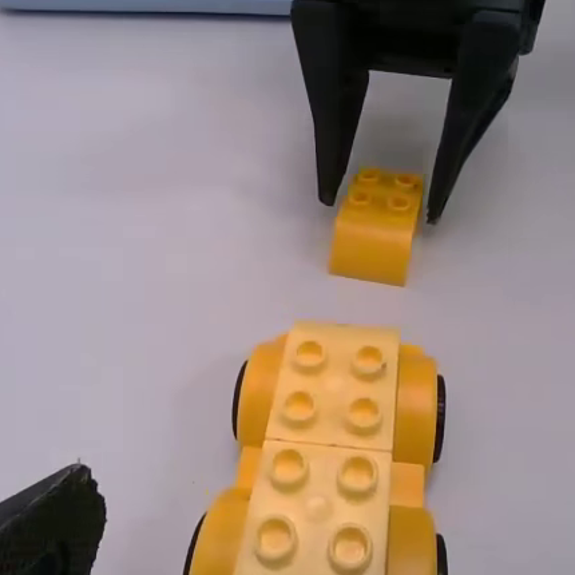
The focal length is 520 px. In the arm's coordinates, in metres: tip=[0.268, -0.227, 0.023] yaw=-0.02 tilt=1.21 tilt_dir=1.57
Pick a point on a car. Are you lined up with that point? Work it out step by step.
Car: at (332, 449)
Going straight down, the gripper lands at: (357, 539)
Offset right in the image: about -0.005 m
Offset up in the image: about 0.022 m
Image right, in the arm's axes = (cos(yaw), sin(yaw)) = (cos(-0.02), sin(-0.02)) = (1.000, -0.020)
Image up, in the arm's axes = (-sin(yaw), cos(yaw)) = (0.020, 1.000)
Move = offset right * image right + offset up * image up = -0.005 * (1.000, -0.020) + 0.022 * (0.020, 1.000) = (-0.005, 0.022) m
Target = tip + move = (0.268, -0.227) + (-0.005, 0.022) = (0.263, -0.205) m
Length of the move = sqrt((-0.005)^2 + 0.022^2) = 0.023 m
Lined up (within 0.02 m)? 0.023 >= 0.02, so no
